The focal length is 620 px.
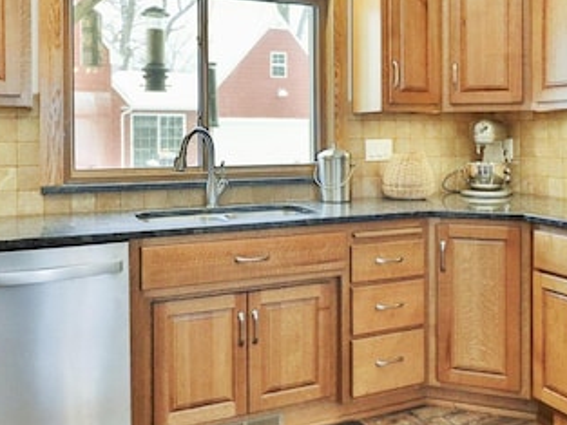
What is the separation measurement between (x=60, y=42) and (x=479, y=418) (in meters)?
2.42

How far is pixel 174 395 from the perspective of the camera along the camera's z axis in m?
2.41

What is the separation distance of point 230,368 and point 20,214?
109 centimetres

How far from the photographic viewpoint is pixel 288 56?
316 centimetres

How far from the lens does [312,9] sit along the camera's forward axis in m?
3.15

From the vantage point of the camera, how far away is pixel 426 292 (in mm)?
2775

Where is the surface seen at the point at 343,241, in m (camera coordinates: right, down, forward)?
(0.25, 0.12, 2.60)

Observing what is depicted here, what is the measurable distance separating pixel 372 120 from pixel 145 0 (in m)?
1.29

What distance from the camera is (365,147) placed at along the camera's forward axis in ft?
10.6

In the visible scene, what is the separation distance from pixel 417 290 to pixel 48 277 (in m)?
1.52

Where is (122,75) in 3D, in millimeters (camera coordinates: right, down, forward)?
(-739, -639, 2836)

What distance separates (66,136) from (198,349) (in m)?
1.08

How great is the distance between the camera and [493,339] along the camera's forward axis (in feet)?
8.85

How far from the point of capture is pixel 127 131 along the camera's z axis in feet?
9.43

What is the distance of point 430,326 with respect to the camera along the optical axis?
9.16 feet

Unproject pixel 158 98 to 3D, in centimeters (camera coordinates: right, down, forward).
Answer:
(-59, -54, 292)

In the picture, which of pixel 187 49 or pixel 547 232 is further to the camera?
pixel 187 49

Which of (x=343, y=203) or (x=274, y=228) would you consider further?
(x=343, y=203)

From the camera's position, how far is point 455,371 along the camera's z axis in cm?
278

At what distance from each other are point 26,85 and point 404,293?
1766 mm
